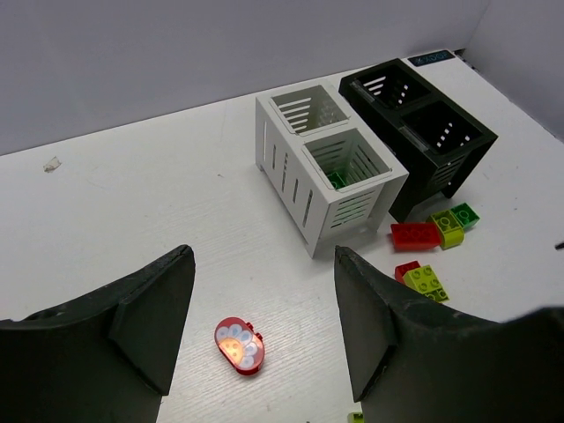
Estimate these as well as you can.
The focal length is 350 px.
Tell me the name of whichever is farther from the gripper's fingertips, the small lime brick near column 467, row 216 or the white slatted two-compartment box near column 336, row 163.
The small lime brick.
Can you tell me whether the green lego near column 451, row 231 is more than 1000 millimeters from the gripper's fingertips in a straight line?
No.
